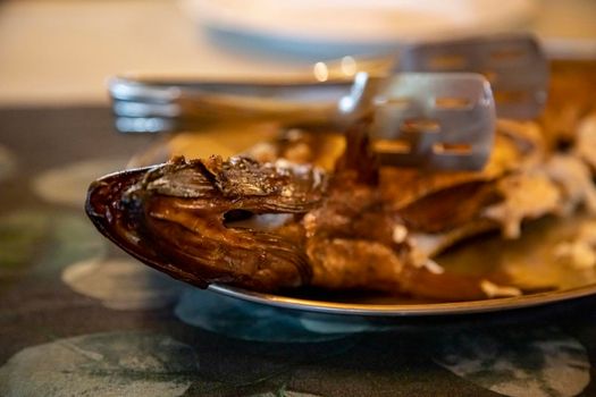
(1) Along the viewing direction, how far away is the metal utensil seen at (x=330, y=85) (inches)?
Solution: About 22.4 inches from the camera.
